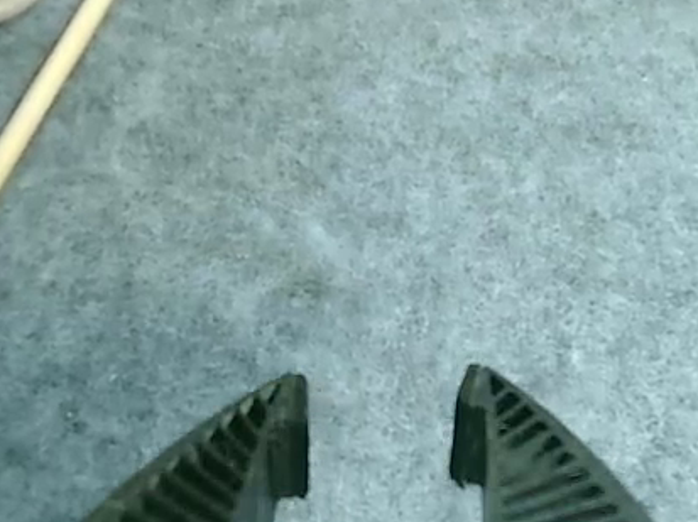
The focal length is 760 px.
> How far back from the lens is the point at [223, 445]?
Around 4.3 inches
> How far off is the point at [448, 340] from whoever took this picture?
Around 6.9 inches
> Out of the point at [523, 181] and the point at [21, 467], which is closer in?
The point at [21, 467]
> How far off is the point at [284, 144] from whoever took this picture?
Around 7.3 inches
